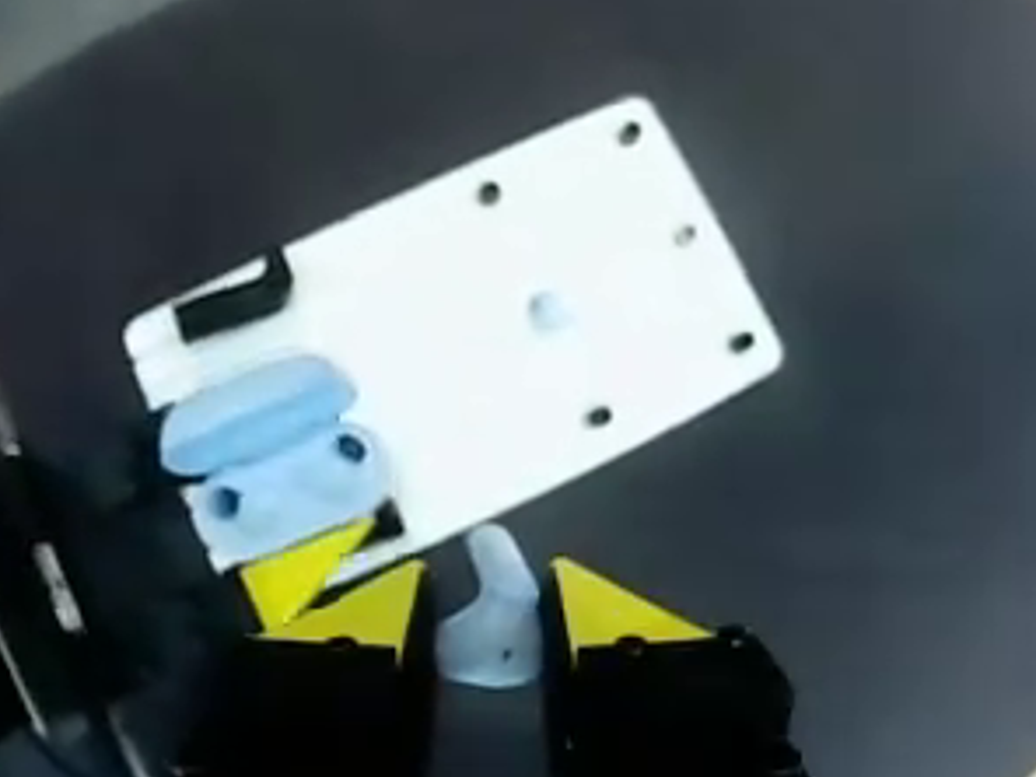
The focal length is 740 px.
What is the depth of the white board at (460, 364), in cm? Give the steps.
Real size ~ 16.1 cm
Edges: (386, 200), (523, 503)
Apparent size = sqrt((523 - 386)**2 + (503 - 200)**2) = 333 px
Depth = focal length * real size / apparent size = 740 * 16.1 / 333 = 35.8 cm
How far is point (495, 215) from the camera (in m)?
0.364
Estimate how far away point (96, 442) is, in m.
0.333
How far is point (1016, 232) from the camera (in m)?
0.381
